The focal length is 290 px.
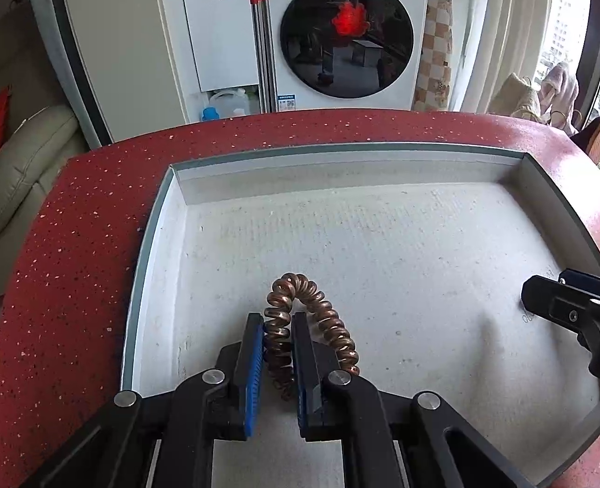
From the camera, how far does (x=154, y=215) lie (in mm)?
138

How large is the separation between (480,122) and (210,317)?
36.8 centimetres

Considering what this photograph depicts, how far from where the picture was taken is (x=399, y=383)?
4.59 inches

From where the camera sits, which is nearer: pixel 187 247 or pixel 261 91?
pixel 187 247

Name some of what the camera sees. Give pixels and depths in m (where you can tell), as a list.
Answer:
- bronze spiral hair tie [312, 307]
- washing machine [344, 21]: 0.772 m

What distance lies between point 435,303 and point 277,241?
0.10 metres

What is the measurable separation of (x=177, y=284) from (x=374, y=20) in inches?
42.44

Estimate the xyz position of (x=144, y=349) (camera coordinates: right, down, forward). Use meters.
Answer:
(-0.065, 0.044, 0.103)

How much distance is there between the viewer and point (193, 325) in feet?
0.45

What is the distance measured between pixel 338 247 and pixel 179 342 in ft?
0.33

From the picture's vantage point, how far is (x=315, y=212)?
0.18 meters

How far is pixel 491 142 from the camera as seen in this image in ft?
0.86

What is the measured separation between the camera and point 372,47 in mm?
859

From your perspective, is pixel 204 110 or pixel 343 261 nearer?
pixel 343 261

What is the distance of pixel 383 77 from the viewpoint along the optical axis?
959 millimetres

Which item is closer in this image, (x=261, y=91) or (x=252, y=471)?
(x=252, y=471)

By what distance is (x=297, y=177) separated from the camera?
7.26 inches

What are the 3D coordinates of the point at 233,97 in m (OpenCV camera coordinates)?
(-0.247, -0.567, 0.989)
